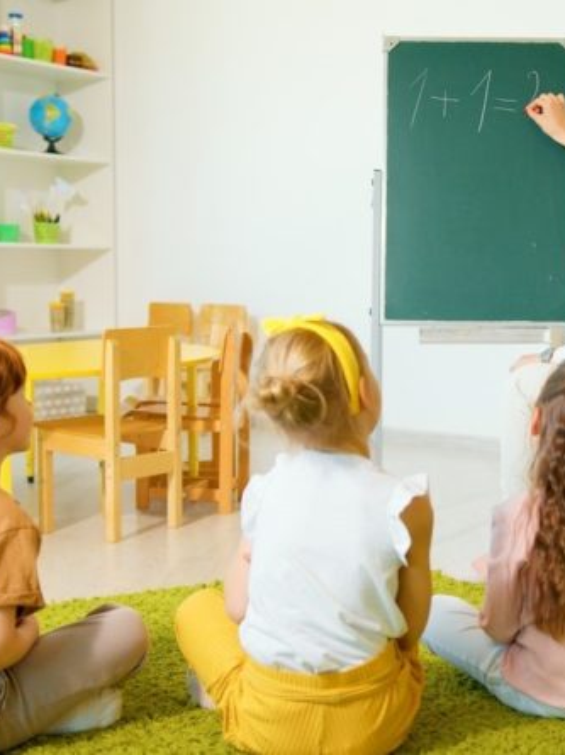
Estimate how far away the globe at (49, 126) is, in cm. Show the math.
Opposite edges: (50, 94), (50, 153)
Real span ~ 31.6 cm
Span in pixels = 153 - 94 = 59 px
Focal length ~ 1260 px
Depth = focal length * real span / span in pixels = 1260 * 31.6 / 59 = 674.8 cm
